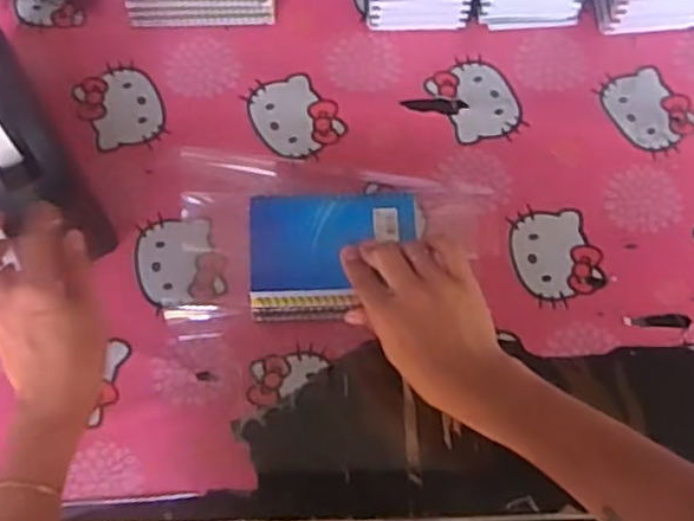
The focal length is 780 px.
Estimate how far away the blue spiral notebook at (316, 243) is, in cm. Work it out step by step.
Endpoints: (248, 229), (423, 229)
Actual size ≈ 13.8 cm
Size in the image = 423 - 248 = 175 px
Distance from the camera = focal length * actual size / size in the image = 780 * 13.8 / 175 = 61.5 cm
